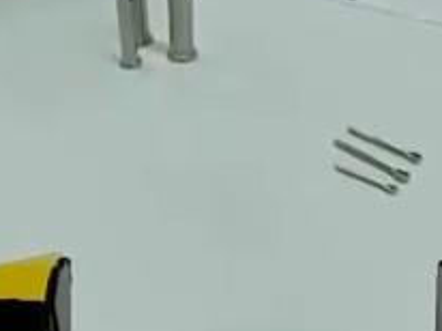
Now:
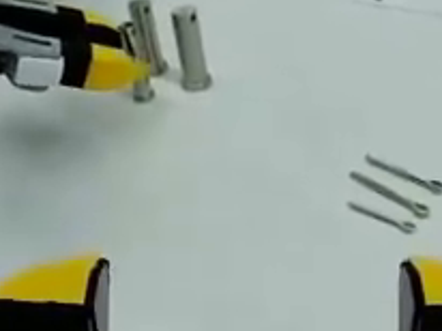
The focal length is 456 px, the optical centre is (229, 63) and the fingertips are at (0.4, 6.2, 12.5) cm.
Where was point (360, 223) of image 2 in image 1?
[343, 184]
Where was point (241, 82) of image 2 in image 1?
[225, 58]
